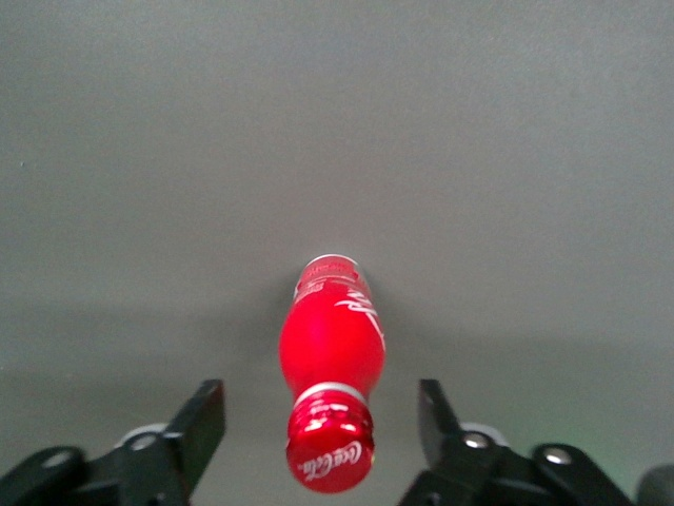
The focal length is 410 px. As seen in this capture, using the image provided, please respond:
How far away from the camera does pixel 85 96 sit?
0.263 metres

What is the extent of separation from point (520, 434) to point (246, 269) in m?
0.256

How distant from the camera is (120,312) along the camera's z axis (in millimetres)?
294

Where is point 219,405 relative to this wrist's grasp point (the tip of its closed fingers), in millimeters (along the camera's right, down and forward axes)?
(-33, 0, -13)

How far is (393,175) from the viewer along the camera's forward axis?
28.3cm

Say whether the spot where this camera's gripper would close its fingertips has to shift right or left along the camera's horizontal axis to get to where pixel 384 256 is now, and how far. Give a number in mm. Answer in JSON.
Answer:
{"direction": "right", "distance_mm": 41}

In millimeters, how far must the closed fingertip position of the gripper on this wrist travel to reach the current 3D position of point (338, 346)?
19

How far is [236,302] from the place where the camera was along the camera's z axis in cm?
29.6

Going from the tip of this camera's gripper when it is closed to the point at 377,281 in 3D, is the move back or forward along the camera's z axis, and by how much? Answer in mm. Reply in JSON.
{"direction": "forward", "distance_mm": 142}

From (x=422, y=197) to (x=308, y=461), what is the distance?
20.3 centimetres

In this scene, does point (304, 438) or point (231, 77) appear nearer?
point (304, 438)

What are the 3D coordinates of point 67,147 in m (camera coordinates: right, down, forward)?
(-0.183, -0.071, 0.269)

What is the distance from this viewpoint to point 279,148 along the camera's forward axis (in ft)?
0.904

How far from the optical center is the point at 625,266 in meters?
0.304

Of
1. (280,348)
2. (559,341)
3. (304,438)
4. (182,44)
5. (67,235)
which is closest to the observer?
(304,438)

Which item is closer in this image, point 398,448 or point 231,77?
point 231,77

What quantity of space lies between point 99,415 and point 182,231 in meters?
0.161

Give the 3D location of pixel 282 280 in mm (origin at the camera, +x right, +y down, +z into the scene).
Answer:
(-43, 20, 294)

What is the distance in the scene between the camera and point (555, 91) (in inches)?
10.87

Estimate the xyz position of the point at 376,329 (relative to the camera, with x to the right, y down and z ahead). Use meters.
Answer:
(0.015, 0.033, 0.179)

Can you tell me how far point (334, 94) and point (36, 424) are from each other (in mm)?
332

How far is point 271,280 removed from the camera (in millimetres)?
294

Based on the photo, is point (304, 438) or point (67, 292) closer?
point (304, 438)

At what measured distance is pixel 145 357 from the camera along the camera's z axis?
30.1 cm

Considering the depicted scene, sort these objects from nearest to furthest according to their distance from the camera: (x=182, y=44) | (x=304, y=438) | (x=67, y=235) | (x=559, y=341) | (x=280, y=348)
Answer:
(x=304, y=438), (x=280, y=348), (x=182, y=44), (x=67, y=235), (x=559, y=341)

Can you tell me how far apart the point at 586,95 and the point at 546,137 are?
0.125 feet

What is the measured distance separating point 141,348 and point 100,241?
0.272 feet
